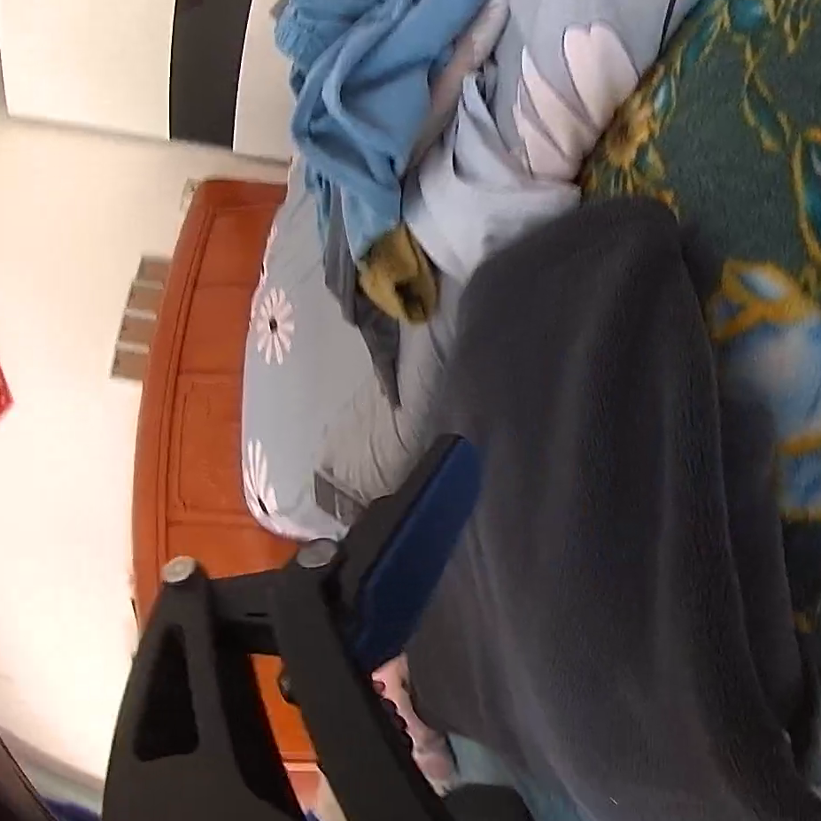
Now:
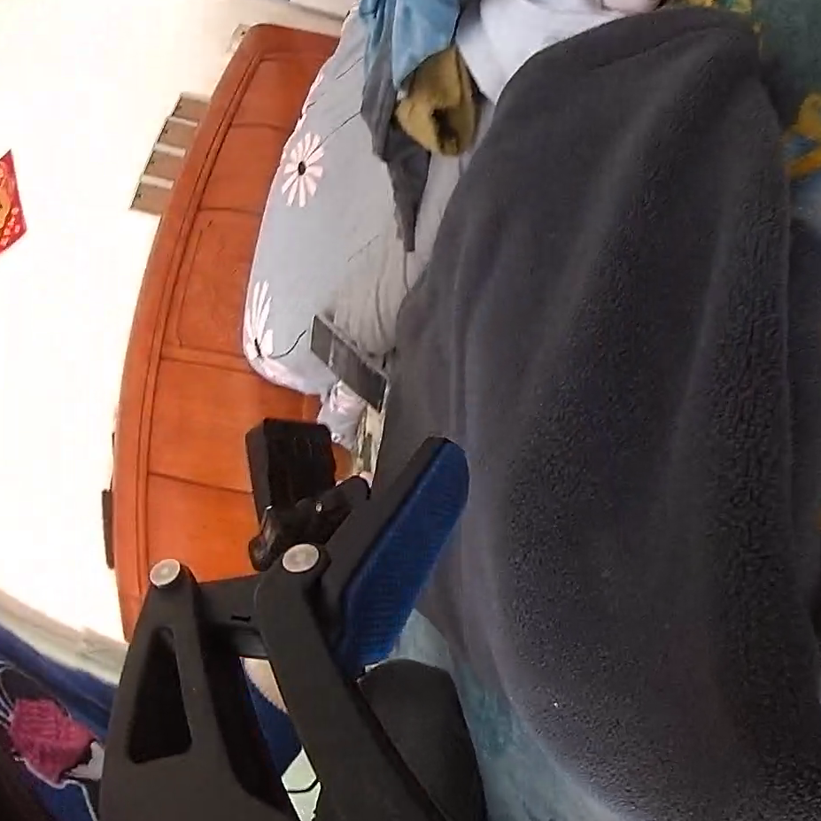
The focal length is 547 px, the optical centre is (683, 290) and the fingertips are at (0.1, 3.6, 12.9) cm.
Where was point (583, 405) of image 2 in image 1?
[583, 565]
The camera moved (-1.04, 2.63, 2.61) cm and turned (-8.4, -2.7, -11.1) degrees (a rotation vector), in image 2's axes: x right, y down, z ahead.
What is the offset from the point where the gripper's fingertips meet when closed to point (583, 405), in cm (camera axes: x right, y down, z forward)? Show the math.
In image 1: (583, 565)
Lens distortion: too large to triangulate
Depth ≈ 12.4 cm
Right of the camera = (x − centre x) × depth / focal length = (583 − 683) × 12.4 / 547 = -2.3 cm
Down from the camera = (y − centre y) × depth / focal length = (405 − 290) × 12.4 / 547 = 2.6 cm
From the fingertips = (right, down, depth) − fingertips = (-2.3, 2.6, 12.4) − (0.1, 3.6, 12.9) = (-2.4, -1.0, -0.5) cm
Would the fingertips close on that exact spot? maybe
